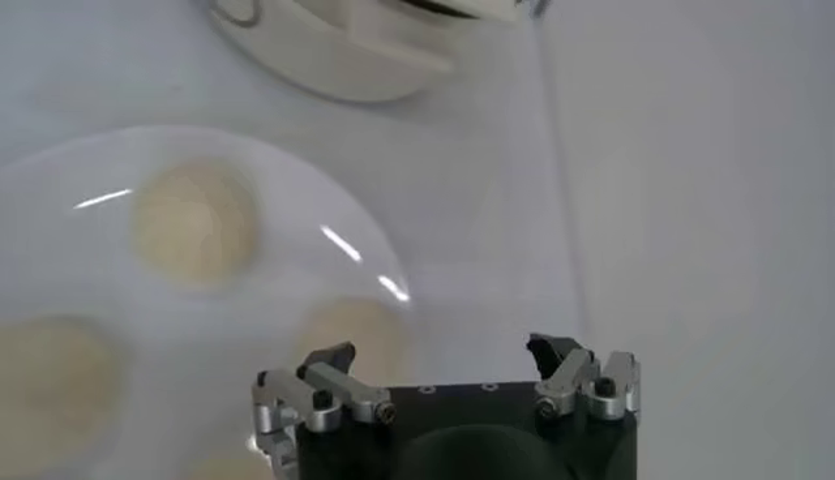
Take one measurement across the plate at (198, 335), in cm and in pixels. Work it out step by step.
Real size ≈ 20.8 cm
Edges: (148, 127), (238, 415)
Size in pixels = √((238 - 148)² + (415 - 127)²) = 302 px
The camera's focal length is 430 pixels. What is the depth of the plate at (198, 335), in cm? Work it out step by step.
Depth = focal length × real size / size in pixels = 430 × 20.8 / 302 = 29.6 cm
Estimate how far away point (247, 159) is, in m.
0.327
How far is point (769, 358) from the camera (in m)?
0.363
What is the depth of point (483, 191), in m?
0.491
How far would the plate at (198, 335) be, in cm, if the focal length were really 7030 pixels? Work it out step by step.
Depth = focal length × real size / size in pixels = 7030 × 20.8 / 302 = 484.2 cm
